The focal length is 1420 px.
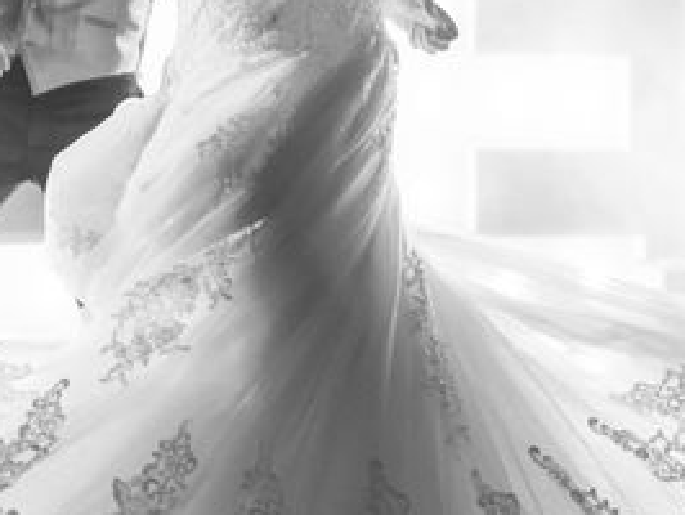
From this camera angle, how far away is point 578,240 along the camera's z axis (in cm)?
460

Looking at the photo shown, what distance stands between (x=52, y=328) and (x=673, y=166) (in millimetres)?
2082

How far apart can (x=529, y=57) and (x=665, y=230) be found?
2.54ft

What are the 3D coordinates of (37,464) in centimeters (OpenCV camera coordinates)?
(-32, 22, 147)

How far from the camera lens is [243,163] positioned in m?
1.57

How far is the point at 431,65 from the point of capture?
4378mm

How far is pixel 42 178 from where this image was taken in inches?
90.0

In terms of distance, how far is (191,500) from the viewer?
4.71 feet

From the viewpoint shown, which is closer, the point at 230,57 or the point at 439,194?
the point at 230,57

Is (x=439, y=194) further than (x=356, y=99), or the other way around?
(x=439, y=194)

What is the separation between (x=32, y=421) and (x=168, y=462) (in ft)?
0.55

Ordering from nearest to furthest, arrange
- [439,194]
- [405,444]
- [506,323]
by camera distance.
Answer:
1. [405,444]
2. [506,323]
3. [439,194]

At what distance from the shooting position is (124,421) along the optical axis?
1497mm

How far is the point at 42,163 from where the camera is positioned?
7.46 ft

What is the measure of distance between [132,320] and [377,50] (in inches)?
16.4

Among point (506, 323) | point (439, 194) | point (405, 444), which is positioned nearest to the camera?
point (405, 444)

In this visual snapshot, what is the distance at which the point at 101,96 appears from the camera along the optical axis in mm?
2282

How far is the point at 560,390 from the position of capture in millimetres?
1728

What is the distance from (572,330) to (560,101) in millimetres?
2797

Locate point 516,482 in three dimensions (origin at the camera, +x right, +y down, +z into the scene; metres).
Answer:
(0.18, 0.24, 1.57)

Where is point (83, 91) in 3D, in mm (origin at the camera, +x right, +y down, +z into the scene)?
(-420, -269, 2271)

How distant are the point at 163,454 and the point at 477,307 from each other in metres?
0.47
